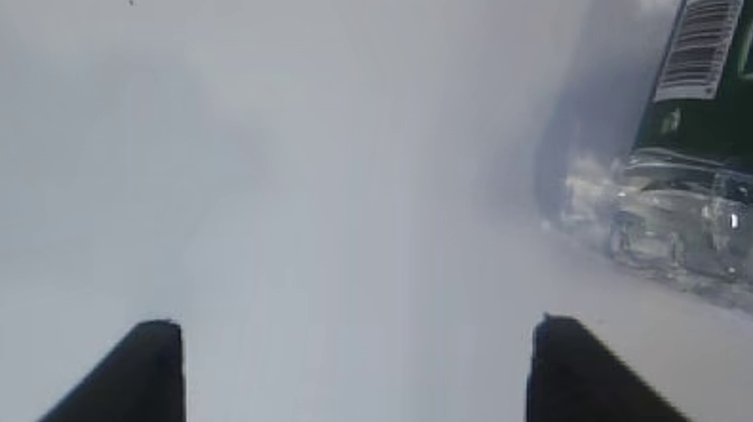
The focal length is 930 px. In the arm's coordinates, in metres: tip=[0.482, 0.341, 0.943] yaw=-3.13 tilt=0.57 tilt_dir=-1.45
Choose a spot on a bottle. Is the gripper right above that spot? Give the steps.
Bottle: pixel (748, 173)
Going straight down, the gripper lands at: (383, 352)
Gap right in the image ≈ 0.090 m
Gap up in the image ≈ 0.046 m
Image right, in the arm's axes = (cos(yaw), sin(yaw)) = (cos(-3.13), sin(-3.13)) = (-1.000, -0.012)
Image up, in the arm's axes = (-sin(yaw), cos(yaw)) = (0.012, -1.000)
Move = gap right × image right + gap up × image up = 0.090 × (-1.000, -0.012) + 0.046 × (0.012, -1.000) = (-0.089, -0.047) m
Target = tip + move = (0.482, 0.341) + (-0.089, -0.047) = (0.393, 0.294) m
Distance to move = √((-0.089)² + (-0.047)²) = 0.101 m
Lined up (within 0.02 m)? 0.101 ≥ 0.02, so no
